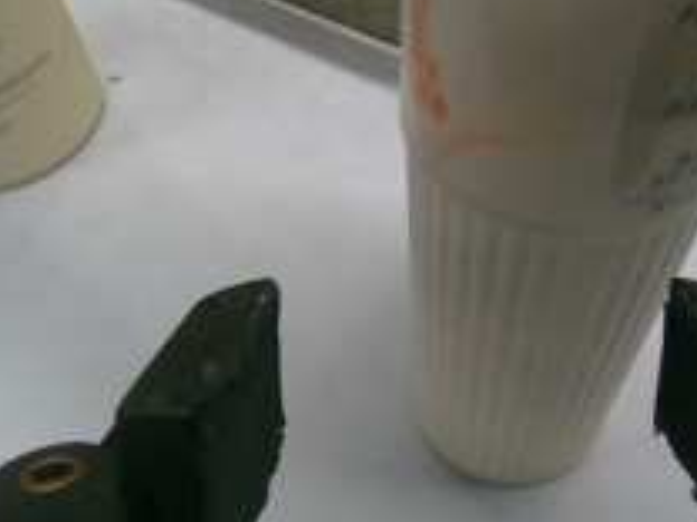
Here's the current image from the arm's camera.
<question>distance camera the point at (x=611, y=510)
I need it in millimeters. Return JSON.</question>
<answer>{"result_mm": 190}</answer>
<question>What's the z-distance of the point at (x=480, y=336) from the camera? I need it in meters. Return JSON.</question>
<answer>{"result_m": 0.145}</answer>
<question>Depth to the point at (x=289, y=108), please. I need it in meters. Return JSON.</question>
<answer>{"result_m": 0.293}</answer>
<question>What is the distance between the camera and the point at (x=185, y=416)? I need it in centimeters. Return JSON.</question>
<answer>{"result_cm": 7.0}</answer>
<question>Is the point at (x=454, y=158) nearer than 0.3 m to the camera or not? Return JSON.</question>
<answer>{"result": true}</answer>
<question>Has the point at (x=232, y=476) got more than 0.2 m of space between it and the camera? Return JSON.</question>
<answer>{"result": false}</answer>
